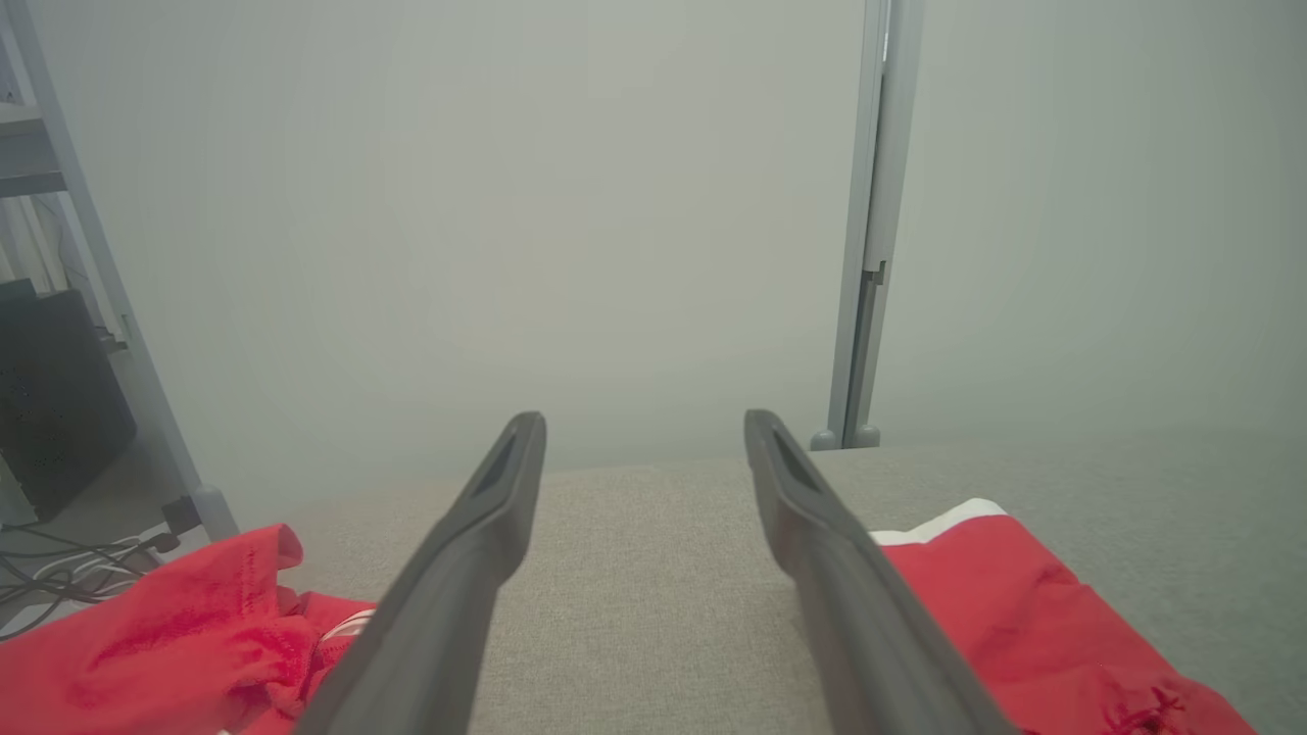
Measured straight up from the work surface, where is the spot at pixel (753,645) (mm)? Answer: It's 0 mm up.
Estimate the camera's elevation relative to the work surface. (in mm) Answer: The camera is at 233 mm.
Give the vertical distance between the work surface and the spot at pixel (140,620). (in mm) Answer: Its height is 68 mm.
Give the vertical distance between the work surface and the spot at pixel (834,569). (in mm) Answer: It's 186 mm up.
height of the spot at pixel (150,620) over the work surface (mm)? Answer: Its height is 65 mm.
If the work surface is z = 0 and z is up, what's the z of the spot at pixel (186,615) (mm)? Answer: It's 58 mm up.
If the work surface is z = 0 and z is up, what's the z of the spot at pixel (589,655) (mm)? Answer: Its height is 0 mm.
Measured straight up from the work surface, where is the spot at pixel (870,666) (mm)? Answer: It's 183 mm up.
